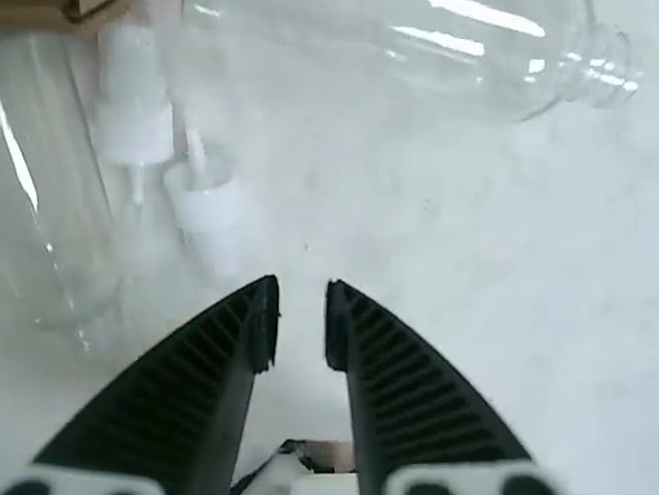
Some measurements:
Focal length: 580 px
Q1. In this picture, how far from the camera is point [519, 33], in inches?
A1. 6.5 inches

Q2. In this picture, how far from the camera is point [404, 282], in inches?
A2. 8.3 inches

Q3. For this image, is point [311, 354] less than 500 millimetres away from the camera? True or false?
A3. true

